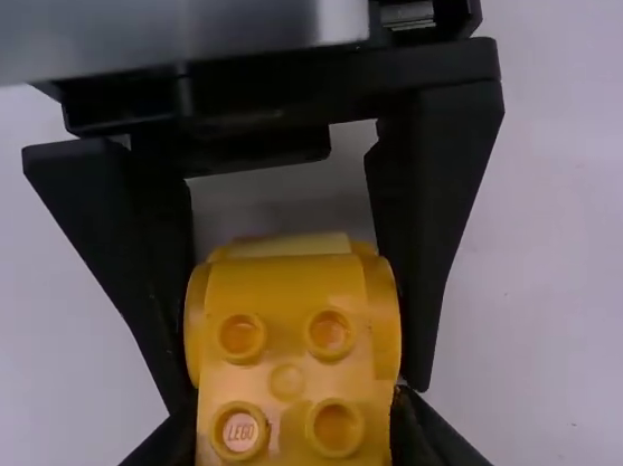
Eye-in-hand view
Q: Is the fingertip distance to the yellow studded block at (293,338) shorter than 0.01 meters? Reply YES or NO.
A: NO
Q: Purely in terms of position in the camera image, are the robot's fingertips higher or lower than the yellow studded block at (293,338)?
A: lower
